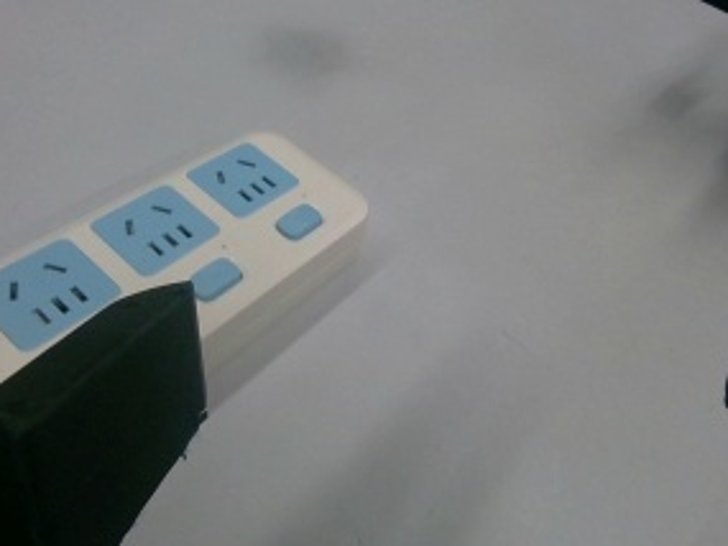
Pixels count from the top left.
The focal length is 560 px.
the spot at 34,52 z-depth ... 0.312 metres
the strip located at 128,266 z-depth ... 0.203 metres
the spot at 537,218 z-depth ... 0.290 metres
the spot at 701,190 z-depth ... 0.327 metres
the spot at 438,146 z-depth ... 0.314 metres
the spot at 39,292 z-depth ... 0.193 metres
